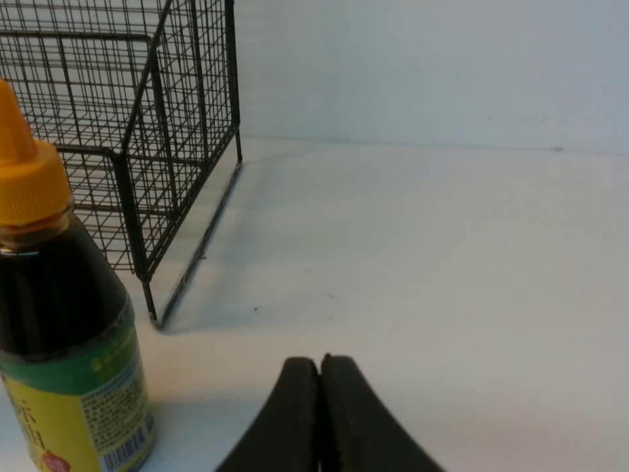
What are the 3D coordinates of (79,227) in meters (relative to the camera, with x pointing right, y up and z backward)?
(-0.088, 0.003, -0.220)

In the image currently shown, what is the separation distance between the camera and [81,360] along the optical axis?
223 mm

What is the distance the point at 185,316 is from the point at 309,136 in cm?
27.6

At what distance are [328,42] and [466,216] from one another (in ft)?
0.66

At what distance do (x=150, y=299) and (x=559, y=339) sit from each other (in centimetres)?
23.9

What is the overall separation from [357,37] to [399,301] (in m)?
0.26

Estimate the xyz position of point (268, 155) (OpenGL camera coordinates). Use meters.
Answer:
(-0.044, 0.077, -0.565)

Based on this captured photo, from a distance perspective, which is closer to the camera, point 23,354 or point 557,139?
point 23,354

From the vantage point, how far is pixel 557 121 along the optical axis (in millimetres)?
541

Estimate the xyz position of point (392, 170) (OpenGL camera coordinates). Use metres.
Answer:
(0.070, 0.059, -0.531)

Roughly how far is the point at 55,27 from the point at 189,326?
0.36 meters

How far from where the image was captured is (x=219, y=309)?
1.233 ft

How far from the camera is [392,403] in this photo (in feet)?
1.02

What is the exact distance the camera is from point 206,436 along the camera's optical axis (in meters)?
0.29

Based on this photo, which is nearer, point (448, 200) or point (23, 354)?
point (23, 354)

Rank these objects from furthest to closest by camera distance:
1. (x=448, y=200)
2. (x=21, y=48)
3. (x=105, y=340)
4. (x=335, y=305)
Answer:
(x=21, y=48) → (x=448, y=200) → (x=335, y=305) → (x=105, y=340)

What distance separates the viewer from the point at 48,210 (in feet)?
0.65

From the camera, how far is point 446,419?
11.84 inches

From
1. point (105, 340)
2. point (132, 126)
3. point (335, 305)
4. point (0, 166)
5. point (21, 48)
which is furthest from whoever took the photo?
point (21, 48)

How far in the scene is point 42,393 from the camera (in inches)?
8.88

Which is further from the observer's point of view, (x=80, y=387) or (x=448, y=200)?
(x=448, y=200)

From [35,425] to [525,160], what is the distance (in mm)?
450

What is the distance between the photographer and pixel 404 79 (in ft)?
1.78
